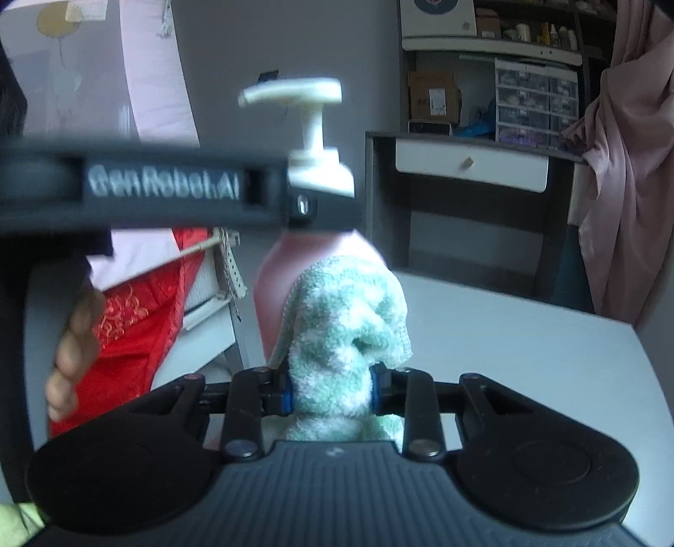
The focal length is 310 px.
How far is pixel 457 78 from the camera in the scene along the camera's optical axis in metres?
1.263

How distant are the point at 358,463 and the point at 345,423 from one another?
4.7 centimetres

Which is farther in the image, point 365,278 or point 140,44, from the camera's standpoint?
point 140,44

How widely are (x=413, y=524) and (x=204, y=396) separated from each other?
69mm

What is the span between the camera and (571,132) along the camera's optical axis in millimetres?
895

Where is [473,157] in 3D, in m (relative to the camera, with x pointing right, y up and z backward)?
(0.494, 0.435, -0.967)

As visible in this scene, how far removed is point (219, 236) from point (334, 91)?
23.81 inches

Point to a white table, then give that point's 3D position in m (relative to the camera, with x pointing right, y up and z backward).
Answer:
[527,349], at (0.230, -0.082, -0.316)

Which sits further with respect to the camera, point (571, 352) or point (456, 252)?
point (456, 252)

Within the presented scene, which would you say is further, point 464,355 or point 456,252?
point 456,252

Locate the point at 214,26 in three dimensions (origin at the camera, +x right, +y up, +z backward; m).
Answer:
(-1.018, 2.168, -1.854)

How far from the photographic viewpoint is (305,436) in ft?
0.319

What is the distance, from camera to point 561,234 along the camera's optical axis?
940 millimetres

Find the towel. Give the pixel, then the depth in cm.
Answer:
(350,319), 10.3 cm

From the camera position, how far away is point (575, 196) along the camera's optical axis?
31.68 inches

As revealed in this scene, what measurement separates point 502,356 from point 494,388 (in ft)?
0.914

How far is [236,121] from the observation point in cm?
216.9

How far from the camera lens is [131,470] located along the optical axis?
42 mm

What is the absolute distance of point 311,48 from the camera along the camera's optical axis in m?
1.639

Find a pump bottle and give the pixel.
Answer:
[295,269]
